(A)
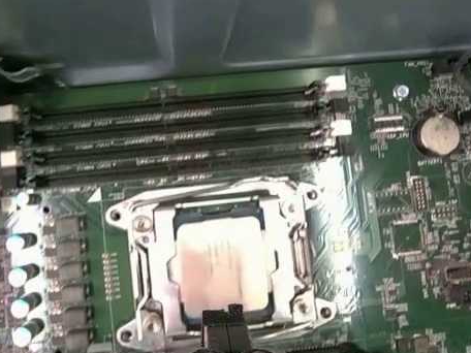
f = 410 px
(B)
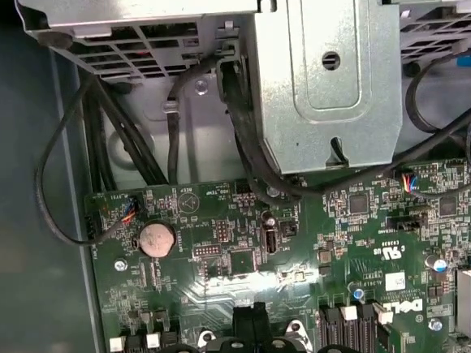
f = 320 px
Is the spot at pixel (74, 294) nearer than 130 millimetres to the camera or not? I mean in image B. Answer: no
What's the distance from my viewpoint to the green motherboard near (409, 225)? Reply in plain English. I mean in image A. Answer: Around 209 millimetres.
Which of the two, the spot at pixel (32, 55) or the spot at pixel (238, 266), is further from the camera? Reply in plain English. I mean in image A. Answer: The spot at pixel (238, 266) is further.
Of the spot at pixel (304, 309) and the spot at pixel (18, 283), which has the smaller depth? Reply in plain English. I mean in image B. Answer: The spot at pixel (18, 283) is nearer the lens.
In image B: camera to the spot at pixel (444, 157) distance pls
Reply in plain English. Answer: The spot at pixel (444, 157) sits about 206 millimetres away.
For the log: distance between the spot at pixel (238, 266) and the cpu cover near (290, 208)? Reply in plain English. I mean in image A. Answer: It's about 36 millimetres.
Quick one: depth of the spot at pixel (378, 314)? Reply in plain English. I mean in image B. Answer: It's about 187 millimetres away.
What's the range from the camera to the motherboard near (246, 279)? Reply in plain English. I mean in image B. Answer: Roughly 196 millimetres.
